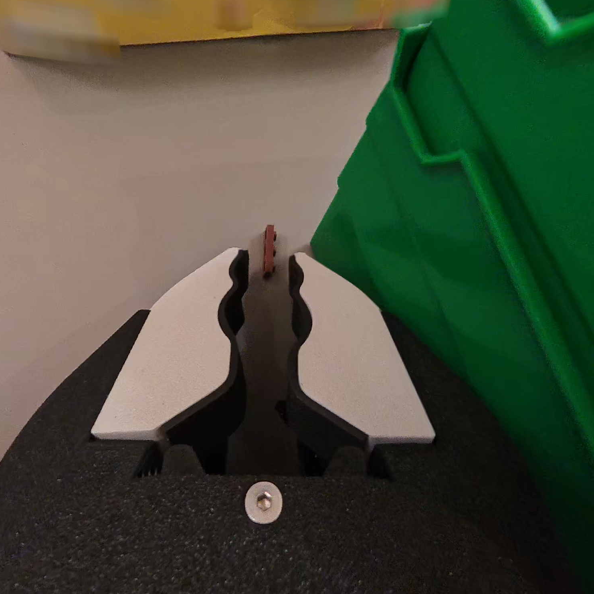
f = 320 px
Input: Tell me how far into the scene the green bin at <507, 186> sits, measured from the camera. Answer in a sentence.
Output: The depth of the green bin at <507, 186> is 6cm.
Input: Taking depth into account, what's the distance between pixel <386, 189> and the green bin at <507, 186>? Answer in a sentence.
Output: The distance from pixel <386, 189> to the green bin at <507, 186> is 3cm.
Input: What is the distance between the camera and pixel <314, 53>? Answer in a sentence.
Output: Relative to the camera, pixel <314, 53> sits at a depth of 20cm.
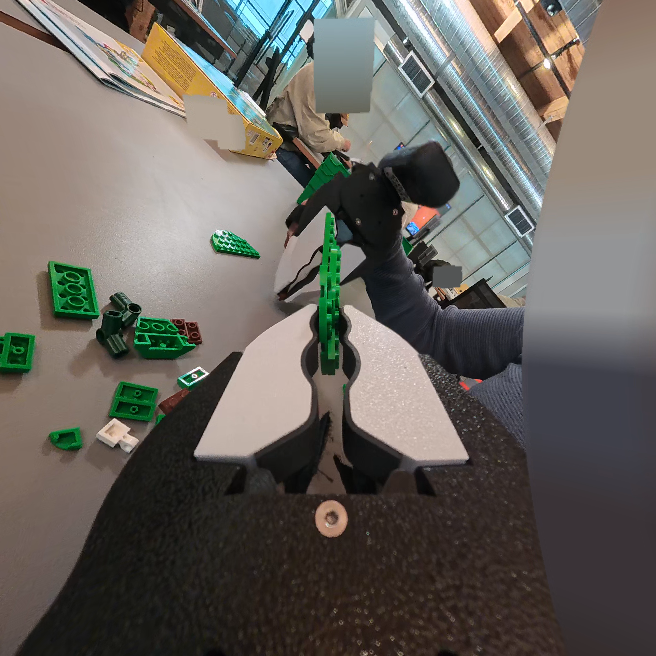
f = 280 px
Input: Tell me how far into the scene the yellow box at <199, 81> sits, measured from the camera. Answer in a sentence.
Output: The depth of the yellow box at <199, 81> is 47cm.
Input: Taking depth into account, what's the distance between the large green plate assembly at <329, 294> and pixel <54, 304>? Answer in a sentence.
Output: The distance from the large green plate assembly at <329, 294> to pixel <54, 304> is 12cm.
Input: What is the distance between the camera and the dark sleeve at <443, 330>? Answer in a sentence.
Output: Relative to the camera, the dark sleeve at <443, 330> sits at a depth of 44cm.
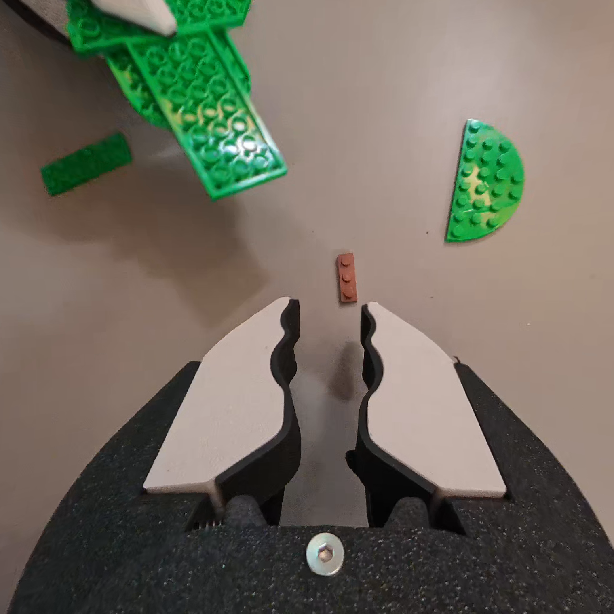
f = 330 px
Input: Tell me how far into the scene the small brown three-stud plate at <347, 277> sits, measured from the camera. Answer in a sentence.
Output: The depth of the small brown three-stud plate at <347, 277> is 16cm.
Input: Taking depth into account, what's the distance between pixel <84, 70> and the small brown three-stud plate at <347, 277>? Answer in a sentence.
Output: The distance from pixel <84, 70> to the small brown three-stud plate at <347, 277> is 19cm.
Input: What is the distance between the camera and the green half-round plate at <484, 183>? Answer in a sentence.
Output: Relative to the camera, the green half-round plate at <484, 183> sits at a depth of 16cm.
